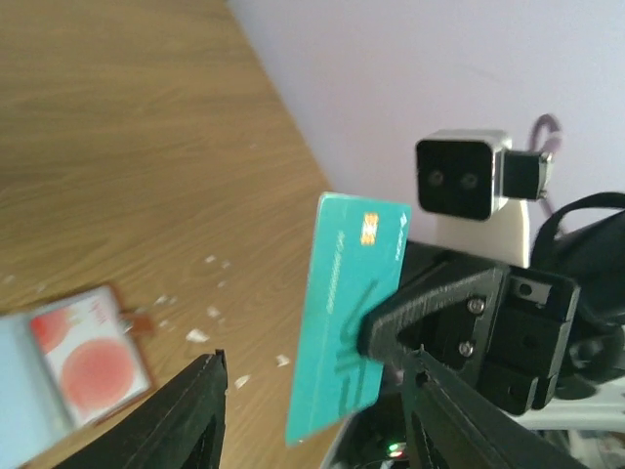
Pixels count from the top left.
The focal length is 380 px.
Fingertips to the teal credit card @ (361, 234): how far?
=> 56 mm
